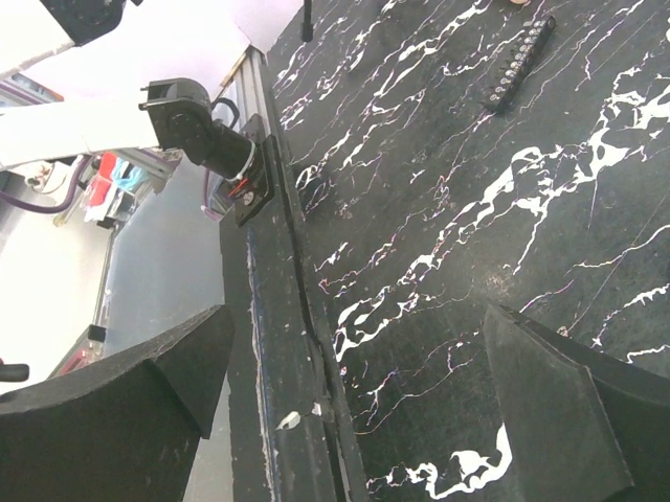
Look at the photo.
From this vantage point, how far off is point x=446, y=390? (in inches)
approximately 11.1 in
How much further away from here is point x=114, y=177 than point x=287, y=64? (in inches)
approximately 14.1 in
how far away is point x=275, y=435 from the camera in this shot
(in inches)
approximately 15.4 in
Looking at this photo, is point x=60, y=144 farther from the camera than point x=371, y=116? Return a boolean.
true
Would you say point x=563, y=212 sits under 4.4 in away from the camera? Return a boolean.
false
